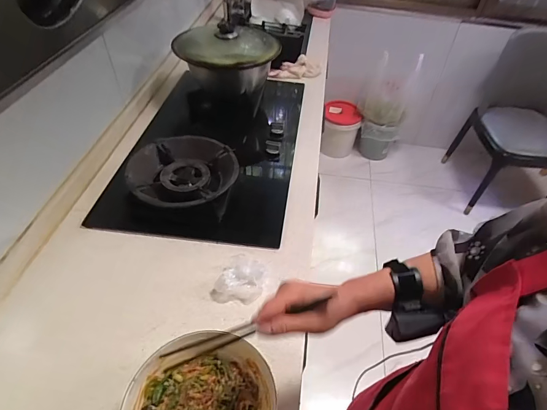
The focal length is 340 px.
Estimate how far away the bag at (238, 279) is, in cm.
68.0
